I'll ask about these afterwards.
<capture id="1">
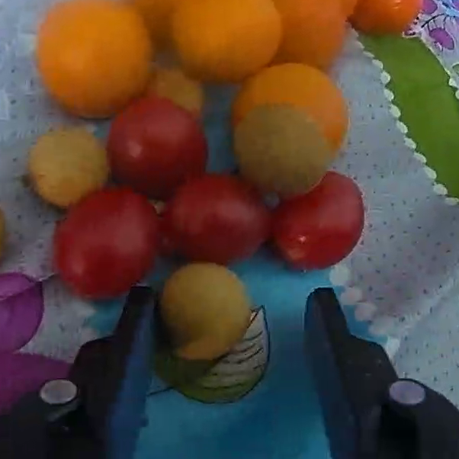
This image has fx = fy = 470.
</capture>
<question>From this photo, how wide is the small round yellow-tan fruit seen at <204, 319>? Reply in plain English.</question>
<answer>About 2 centimeters across.</answer>
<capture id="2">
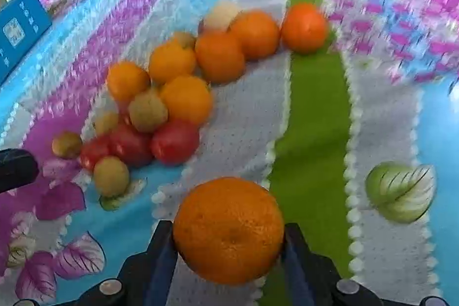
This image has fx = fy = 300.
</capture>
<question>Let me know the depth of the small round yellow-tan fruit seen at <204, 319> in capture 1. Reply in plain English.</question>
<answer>About 11 centimeters.</answer>
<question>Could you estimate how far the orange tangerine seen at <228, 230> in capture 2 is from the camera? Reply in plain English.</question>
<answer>The orange tangerine seen at <228, 230> in capture 2 sits about 10 centimeters away.</answer>
